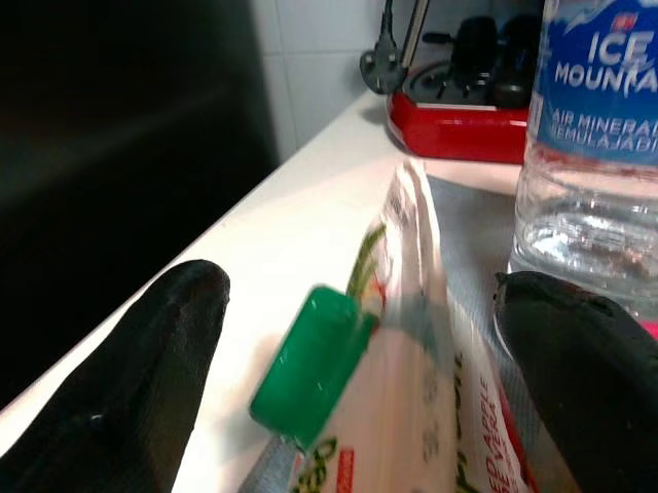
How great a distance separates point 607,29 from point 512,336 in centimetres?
7.2

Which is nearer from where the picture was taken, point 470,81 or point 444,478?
point 444,478

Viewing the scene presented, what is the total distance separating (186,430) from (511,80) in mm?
338

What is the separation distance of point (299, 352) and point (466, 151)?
0.850 ft

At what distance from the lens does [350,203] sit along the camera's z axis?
0.295 meters

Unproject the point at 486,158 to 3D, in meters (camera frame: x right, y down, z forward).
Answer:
(0.120, -0.064, 0.317)

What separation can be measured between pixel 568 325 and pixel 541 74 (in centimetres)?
7.3

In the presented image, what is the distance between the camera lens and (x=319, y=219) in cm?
27.8

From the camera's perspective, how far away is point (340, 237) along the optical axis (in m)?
0.258

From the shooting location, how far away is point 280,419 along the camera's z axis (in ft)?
0.320

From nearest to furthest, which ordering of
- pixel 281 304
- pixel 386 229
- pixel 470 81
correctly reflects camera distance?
pixel 386 229, pixel 281 304, pixel 470 81

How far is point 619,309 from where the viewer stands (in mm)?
75

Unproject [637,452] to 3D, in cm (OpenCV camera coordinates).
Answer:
(4.6, 3.1, 6.1)

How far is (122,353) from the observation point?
64 mm

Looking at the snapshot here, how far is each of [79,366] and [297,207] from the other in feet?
0.773

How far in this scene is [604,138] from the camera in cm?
10.2

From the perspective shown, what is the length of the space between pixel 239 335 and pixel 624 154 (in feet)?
0.526

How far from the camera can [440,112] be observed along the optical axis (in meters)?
0.327

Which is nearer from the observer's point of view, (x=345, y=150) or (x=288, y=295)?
(x=288, y=295)

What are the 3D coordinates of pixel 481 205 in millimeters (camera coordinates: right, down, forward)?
(101, -24, 275)

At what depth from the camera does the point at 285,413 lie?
98mm

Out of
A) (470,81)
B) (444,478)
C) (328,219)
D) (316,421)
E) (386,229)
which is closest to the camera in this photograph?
(444,478)

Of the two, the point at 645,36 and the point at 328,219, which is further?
the point at 328,219
